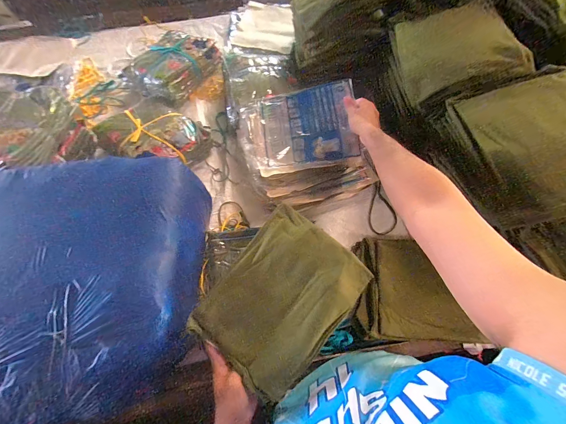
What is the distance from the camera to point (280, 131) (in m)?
0.70

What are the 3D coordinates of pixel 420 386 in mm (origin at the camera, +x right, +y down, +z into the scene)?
(144, 182, 277)

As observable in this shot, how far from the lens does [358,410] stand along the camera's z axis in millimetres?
319

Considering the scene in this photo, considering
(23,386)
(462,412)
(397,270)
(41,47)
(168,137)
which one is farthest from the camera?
(41,47)

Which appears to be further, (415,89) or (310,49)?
(310,49)

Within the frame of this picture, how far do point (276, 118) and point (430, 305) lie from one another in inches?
22.45

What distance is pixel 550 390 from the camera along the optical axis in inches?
7.03

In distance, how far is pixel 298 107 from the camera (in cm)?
71.1

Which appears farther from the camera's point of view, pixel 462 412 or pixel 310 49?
pixel 310 49

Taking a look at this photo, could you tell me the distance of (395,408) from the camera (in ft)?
0.90

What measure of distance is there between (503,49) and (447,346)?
59.6cm

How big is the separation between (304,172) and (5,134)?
695mm

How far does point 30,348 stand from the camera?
40.7cm

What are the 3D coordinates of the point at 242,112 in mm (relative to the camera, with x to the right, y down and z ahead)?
(-109, -271, 722)

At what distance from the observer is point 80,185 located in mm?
528

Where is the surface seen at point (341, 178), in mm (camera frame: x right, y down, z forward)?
(153, -88, 685)

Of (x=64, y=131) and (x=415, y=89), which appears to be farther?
(x=64, y=131)

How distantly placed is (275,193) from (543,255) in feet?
1.77

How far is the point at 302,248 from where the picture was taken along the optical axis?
44.7cm

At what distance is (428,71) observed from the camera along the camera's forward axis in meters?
0.60

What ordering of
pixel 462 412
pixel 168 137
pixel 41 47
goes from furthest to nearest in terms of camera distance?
1. pixel 41 47
2. pixel 168 137
3. pixel 462 412

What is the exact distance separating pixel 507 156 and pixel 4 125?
1.08 m

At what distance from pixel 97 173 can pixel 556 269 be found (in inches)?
34.49
